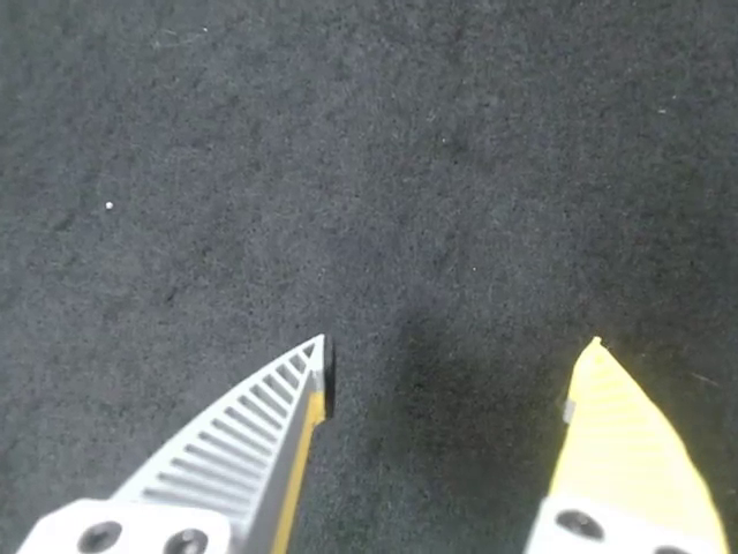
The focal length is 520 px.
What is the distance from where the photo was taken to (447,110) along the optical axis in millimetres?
165

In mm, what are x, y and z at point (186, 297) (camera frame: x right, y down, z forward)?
(-53, 8, 162)

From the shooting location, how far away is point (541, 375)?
157 millimetres

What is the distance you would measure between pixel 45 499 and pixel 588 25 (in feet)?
0.726

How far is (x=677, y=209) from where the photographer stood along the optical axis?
0.526ft

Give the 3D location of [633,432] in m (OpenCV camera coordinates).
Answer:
(0.052, 0.030, 0.098)

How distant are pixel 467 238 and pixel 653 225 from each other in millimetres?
56

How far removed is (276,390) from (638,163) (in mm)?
130

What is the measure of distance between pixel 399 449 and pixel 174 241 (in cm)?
9.3

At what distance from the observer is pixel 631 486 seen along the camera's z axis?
0.085 m

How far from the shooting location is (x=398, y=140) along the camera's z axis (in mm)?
165

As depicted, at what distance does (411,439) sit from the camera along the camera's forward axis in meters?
0.156

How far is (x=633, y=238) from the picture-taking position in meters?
0.160

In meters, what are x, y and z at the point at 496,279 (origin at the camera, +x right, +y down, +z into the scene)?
(0.043, 0.003, 0.160)

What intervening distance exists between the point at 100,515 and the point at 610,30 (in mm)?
185

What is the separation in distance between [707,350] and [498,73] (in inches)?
4.12

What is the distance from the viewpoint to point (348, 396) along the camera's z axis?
0.517 feet

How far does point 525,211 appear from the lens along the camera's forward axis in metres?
0.161
